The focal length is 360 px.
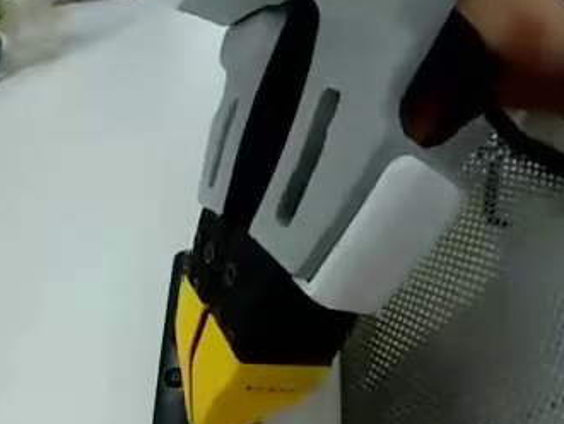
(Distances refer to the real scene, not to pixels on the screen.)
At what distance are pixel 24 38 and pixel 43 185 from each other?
407mm

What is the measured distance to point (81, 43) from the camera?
0.53 meters

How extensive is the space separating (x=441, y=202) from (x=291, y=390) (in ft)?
0.18

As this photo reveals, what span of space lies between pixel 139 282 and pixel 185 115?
193 mm

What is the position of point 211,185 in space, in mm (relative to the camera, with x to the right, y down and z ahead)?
(-20, -8, 102)

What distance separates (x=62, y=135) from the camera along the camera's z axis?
0.883 ft

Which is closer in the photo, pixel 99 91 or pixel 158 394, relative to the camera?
pixel 158 394

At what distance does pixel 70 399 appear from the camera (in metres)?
0.11

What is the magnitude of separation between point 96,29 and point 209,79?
44.4 cm

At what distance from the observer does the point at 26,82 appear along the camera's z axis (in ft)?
1.24

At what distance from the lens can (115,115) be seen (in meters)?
0.30

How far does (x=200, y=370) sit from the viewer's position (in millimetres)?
84

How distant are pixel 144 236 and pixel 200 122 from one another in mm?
148

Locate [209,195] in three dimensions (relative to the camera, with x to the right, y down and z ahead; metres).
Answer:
(-0.020, -0.005, 0.101)

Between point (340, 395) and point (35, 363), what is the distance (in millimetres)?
139

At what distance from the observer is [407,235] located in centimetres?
5.3

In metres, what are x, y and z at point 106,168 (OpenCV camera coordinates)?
(-0.121, -0.036, 0.237)

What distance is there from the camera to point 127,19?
714 millimetres

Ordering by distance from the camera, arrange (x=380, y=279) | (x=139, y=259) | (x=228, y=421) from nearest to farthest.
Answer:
1. (x=380, y=279)
2. (x=228, y=421)
3. (x=139, y=259)

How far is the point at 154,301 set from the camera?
0.16 m

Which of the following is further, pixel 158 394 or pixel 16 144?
pixel 16 144

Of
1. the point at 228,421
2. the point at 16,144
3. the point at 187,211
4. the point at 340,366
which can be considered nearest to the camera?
the point at 228,421

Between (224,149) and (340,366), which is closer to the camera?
(224,149)
